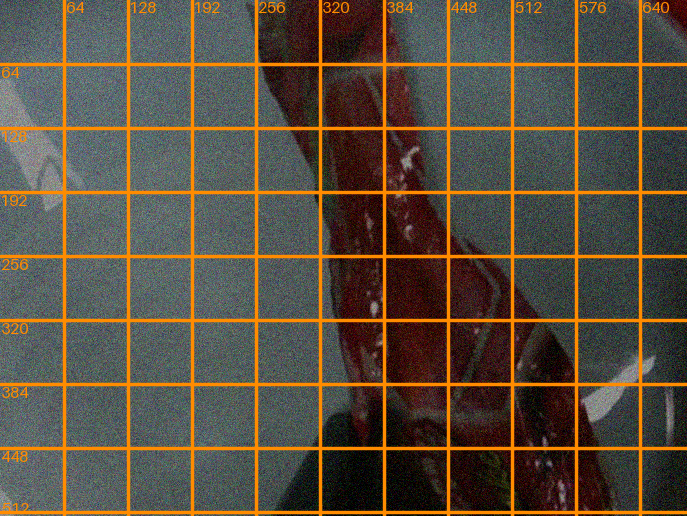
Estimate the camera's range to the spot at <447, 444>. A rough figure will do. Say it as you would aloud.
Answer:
Ten centimetres
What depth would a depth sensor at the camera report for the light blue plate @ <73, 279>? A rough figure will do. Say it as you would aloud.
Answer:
Nine centimetres
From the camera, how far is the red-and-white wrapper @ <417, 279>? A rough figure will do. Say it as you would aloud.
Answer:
Ten centimetres
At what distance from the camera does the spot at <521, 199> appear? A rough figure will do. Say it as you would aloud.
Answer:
Ten centimetres
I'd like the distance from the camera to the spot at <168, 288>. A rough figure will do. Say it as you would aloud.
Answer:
Ten centimetres
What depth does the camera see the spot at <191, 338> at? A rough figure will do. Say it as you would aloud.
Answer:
Ten centimetres
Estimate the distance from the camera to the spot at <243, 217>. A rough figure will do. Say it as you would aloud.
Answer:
Ten centimetres
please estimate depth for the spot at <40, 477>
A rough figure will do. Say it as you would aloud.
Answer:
Ten centimetres
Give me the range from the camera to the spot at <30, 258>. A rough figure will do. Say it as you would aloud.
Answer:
Nine centimetres
